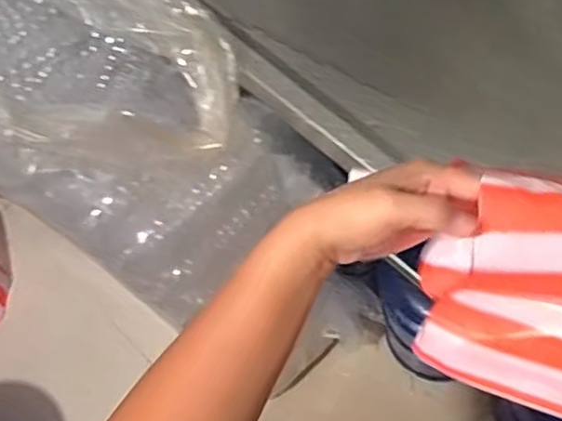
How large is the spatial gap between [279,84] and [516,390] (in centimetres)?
44.5

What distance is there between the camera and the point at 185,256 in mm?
855

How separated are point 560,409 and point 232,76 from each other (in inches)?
18.71

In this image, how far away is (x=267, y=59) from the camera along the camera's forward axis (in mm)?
753

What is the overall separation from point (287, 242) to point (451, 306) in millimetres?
170

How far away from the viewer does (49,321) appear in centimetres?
187.6

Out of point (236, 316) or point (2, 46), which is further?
point (2, 46)

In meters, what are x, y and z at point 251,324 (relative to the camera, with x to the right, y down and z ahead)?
(-0.016, 0.073, 0.413)

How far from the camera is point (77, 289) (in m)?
1.900

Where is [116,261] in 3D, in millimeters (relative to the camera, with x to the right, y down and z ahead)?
(-176, 61, 784)

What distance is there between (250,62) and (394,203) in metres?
0.415

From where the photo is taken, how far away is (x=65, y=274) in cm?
188.7

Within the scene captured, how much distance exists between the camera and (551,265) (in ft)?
1.270

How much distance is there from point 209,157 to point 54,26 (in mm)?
320

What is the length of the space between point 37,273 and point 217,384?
1555 millimetres

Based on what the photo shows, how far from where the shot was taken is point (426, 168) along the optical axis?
0.405 m

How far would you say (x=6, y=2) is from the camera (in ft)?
3.166

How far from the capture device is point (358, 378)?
1503mm

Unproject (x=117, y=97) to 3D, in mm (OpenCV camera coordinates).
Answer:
(-180, -129, 835)

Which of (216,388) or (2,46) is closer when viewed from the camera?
(216,388)
